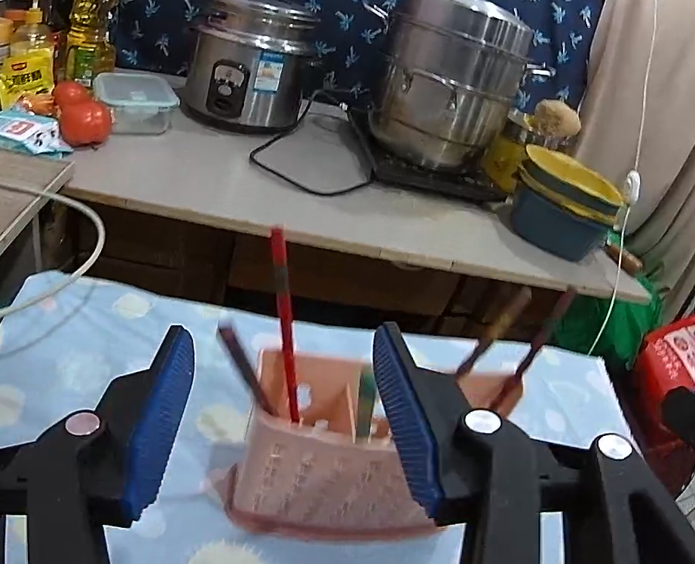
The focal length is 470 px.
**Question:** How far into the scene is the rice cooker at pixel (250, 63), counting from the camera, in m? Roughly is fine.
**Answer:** approximately 0.74 metres

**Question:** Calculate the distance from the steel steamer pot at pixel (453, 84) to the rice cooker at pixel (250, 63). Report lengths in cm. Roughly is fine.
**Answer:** approximately 36 centimetres

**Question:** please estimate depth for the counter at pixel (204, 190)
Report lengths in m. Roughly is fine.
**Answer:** approximately 0.63 metres

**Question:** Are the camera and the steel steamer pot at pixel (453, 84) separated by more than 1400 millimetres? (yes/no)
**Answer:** no

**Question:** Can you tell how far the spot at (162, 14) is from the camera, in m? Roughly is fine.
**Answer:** approximately 0.92 metres

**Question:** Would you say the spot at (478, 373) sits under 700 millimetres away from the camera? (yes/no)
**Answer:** yes

